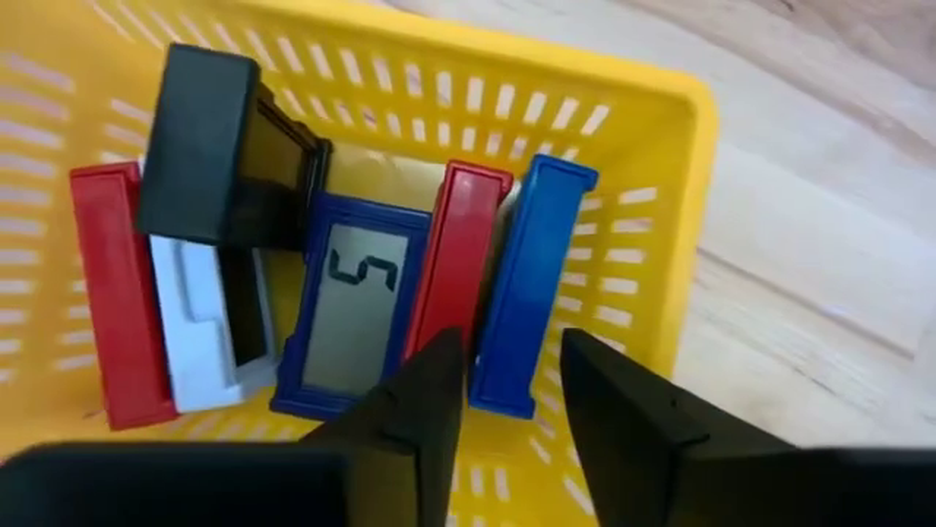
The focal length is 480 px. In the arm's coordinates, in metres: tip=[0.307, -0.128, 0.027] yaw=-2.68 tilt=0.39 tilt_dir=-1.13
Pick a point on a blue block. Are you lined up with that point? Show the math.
Blue block: at (560, 180)
Spot straight below the gripper: (514, 346)
Error right in the image: about 0.010 m
Error up in the image: about 0.038 m
Image right, in the arm's axes = (cos(yaw), sin(yaw)) = (cos(-2.68), sin(-2.68)) = (-0.895, -0.445)
Image up, in the arm's axes = (-sin(yaw), cos(yaw)) = (0.445, -0.895)
Move = error right * image right + error up * image up = 0.010 * (-0.895, -0.445) + 0.038 * (0.445, -0.895) = (0.008, -0.038) m
Goal = tip + move = (0.307, -0.128) + (0.008, -0.038) = (0.315, -0.166) m
Distance to move = sqrt(0.008^2 + (-0.038)^2) = 0.039 m
Lined up (within 0.02 m)? 0.039 >= 0.02, so no
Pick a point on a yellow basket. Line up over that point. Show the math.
Yellow basket: at (420, 88)
Spot straight below the gripper: (514, 346)
Error right in the image: about -0.021 m
Error up in the image: about 0.059 m
Image right, in the arm's axes = (cos(yaw), sin(yaw)) = (cos(-2.68), sin(-2.68)) = (-0.895, -0.445)
Image up, in the arm's axes = (-sin(yaw), cos(yaw)) = (0.445, -0.895)
Move = error right * image right + error up * image up = -0.021 * (-0.895, -0.445) + 0.059 * (0.445, -0.895) = (0.045, -0.043) m
Goal = tip + move = (0.307, -0.128) + (0.045, -0.043) = (0.352, -0.171) m
Distance to move = sqrt(0.045^2 + (-0.043)^2) = 0.062 m
Lined up before moving (within 0.02 m)? 0.062 >= 0.02, so no
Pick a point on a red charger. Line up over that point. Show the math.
Red charger: at (106, 183)
Spot straight below the gripper: (514, 346)
Error right in the image: about -0.093 m
Error up in the image: about 0.037 m
Image right, in the arm's axes = (cos(yaw), sin(yaw)) = (cos(-2.68), sin(-2.68)) = (-0.895, -0.445)
Image up, in the arm's axes = (-sin(yaw), cos(yaw)) = (0.445, -0.895)
Move = error right * image right + error up * image up = -0.093 * (-0.895, -0.445) + 0.037 * (0.445, -0.895) = (0.100, 0.008) m
Goal = tip + move = (0.307, -0.128) + (0.100, 0.008) = (0.407, -0.120) m
Distance to move = sqrt(0.100^2 + 0.008^2) = 0.100 m
Lined up before moving (within 0.02 m)? 0.100 >= 0.02, so no
